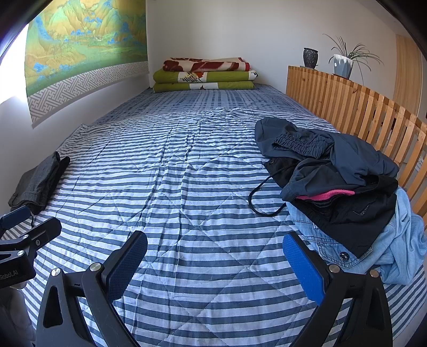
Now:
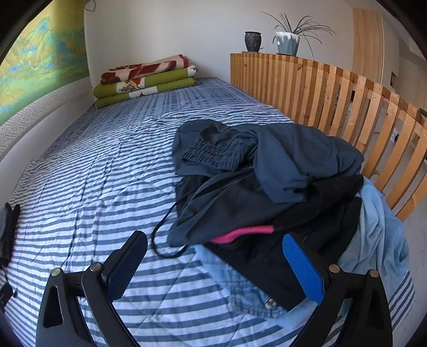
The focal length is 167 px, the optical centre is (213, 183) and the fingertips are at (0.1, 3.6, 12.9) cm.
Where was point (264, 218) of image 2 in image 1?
[346, 187]
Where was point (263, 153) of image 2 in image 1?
[338, 150]
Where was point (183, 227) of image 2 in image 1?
[302, 181]
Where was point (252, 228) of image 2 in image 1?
[342, 190]
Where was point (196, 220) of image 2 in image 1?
[310, 179]
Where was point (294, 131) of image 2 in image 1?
[355, 141]
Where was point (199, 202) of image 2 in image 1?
[306, 170]
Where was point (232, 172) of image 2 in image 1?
[316, 159]
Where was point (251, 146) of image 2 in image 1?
[329, 144]
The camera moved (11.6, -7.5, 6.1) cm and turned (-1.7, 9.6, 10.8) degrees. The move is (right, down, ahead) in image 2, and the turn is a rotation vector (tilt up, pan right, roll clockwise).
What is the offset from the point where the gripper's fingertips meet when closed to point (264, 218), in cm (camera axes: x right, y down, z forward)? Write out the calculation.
Match in image 1: (346, 187)
Lens distortion: too large to triangulate
Depth by eye ≈ 18.0 cm
Right of the camera ≈ 5.7 cm
Down from the camera ≈ 3.9 cm
Offset = (right, down, depth) - fingertips = (5.7, 3.9, 18.0) - (0.1, 3.6, 12.9) = (5.6, 0.3, 5.1) cm
If I closed now, would that point be between the fingertips? no
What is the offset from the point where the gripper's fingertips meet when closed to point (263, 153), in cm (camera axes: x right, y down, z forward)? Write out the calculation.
Match in image 1: (338, 150)
Lens distortion: too large to triangulate
Depth by eye ≈ 23.5 cm
Right of the camera ≈ 7.3 cm
Down from the camera ≈ -4.4 cm
Offset = (right, down, depth) - fingertips = (7.3, -4.4, 23.5) - (0.1, 3.6, 12.9) = (7.2, -8.0, 10.6) cm
If I closed now, would that point be between the fingertips? no
